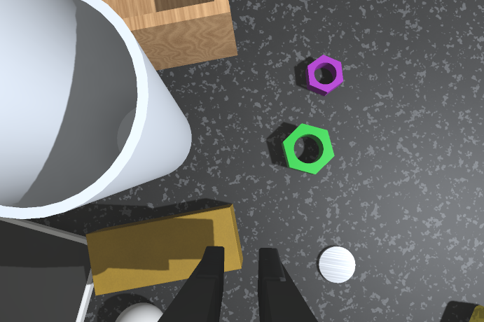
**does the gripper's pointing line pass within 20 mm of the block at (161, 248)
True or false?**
False.

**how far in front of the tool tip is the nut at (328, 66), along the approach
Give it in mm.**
68 mm.

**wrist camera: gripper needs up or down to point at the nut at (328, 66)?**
Up.

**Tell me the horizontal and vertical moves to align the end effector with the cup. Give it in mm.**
81 mm to the left and 68 mm up.

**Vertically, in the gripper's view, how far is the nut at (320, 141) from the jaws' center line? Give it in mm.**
51 mm up.

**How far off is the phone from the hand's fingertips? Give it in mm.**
146 mm.

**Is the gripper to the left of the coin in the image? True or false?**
True.

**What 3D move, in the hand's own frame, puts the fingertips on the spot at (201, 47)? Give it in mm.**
23 mm to the left, 102 mm up and 56 mm forward.

